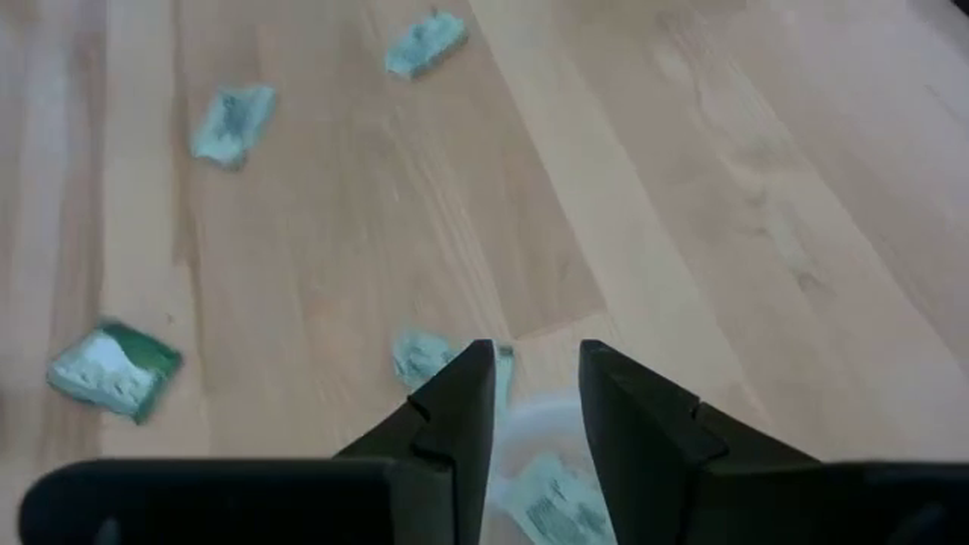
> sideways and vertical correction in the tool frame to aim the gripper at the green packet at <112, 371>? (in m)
Left: 0.178m and down: 0.060m.
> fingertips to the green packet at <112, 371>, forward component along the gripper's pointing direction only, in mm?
Roughly 90mm.
